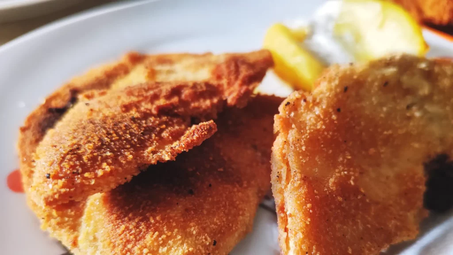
(1) Given the lemon wedge at pixel (292, 56) and pixel (423, 93), return the one closer to the camera. Reply in plain English.
Solution: Pixel (423, 93) is in front.
(2) Judging from the image, how far is the breaded cutlet at pixel (101, 92) from the lemon wedge at pixel (292, 56) (centimetres)? Reply in plain English.
Solution: Somewhere around 8.7 centimetres.
(3) How far back from the lens is the breaded cutlet at pixel (101, 92) (centimetres)? Reply in plain English.
Solution: Maybe 19.5 centimetres.
(4) Let me know the depth of pixel (245, 124). Report lengths in centimetres. Reply in plain English.
Solution: It's 19.6 centimetres away.
